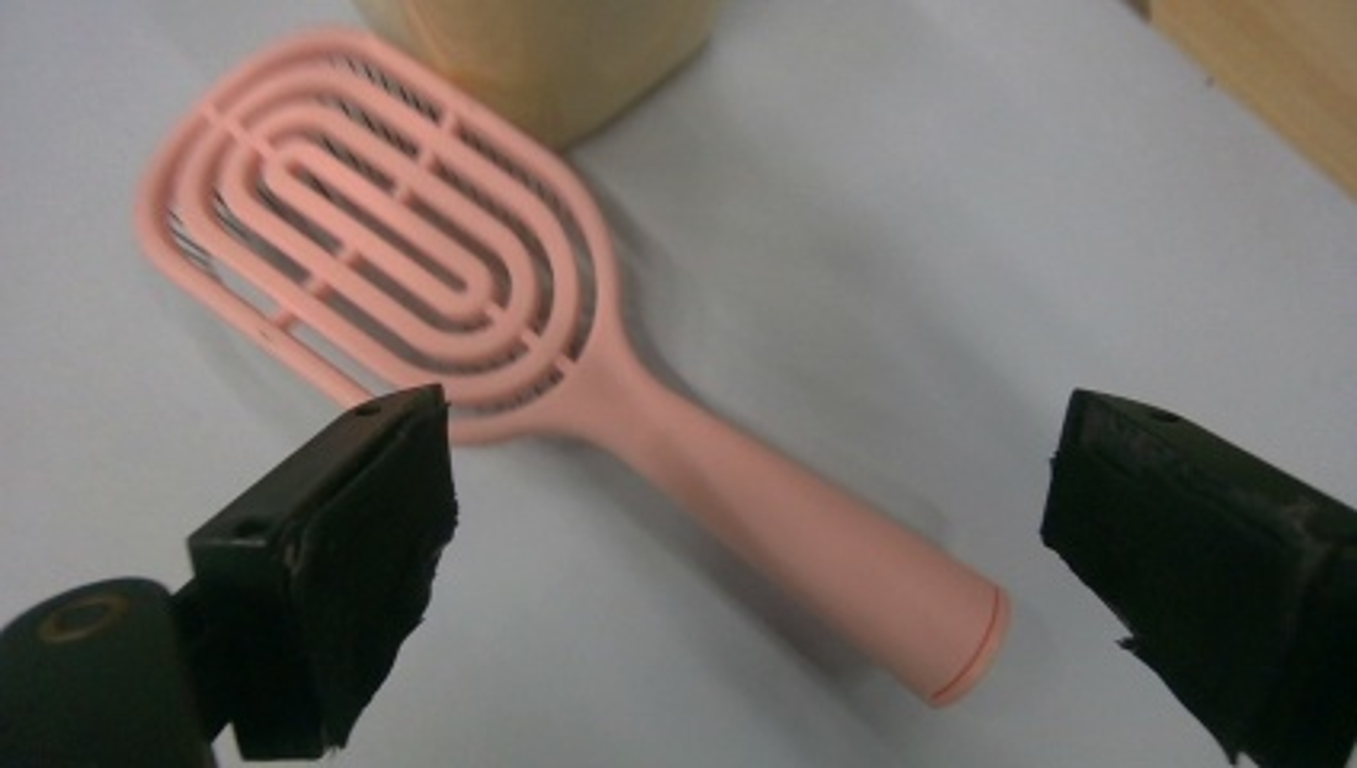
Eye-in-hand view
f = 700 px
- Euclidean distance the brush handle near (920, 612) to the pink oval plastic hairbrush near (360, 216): 6.0 inches
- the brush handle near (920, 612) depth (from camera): 5.7 inches
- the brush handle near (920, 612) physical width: 1.0 inches
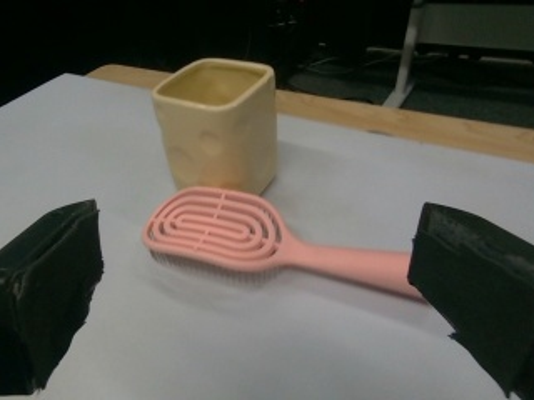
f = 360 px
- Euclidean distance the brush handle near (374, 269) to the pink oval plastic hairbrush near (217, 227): 4.5 inches
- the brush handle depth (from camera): 9.4 inches
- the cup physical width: 3.9 inches
